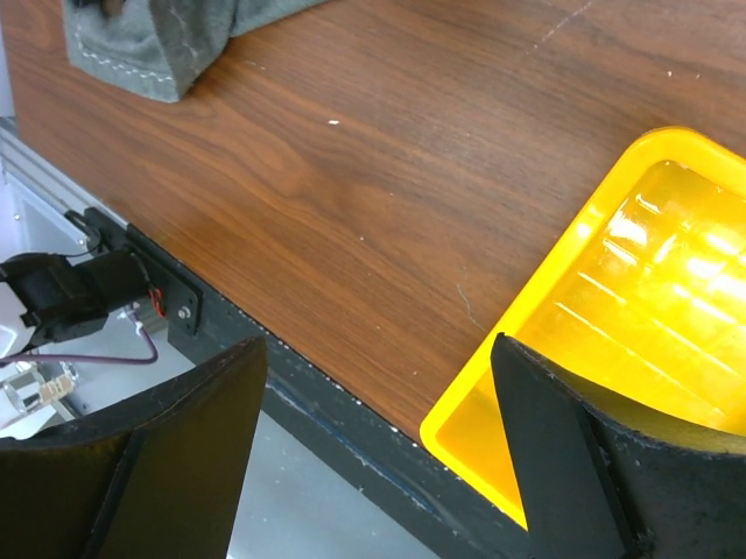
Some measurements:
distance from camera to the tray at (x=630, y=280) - 27 centimeters
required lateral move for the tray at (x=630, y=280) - right
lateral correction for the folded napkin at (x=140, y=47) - left
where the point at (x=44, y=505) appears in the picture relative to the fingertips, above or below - below
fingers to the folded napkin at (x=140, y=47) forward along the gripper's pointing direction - 33 centimeters
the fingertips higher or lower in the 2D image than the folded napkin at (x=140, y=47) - lower
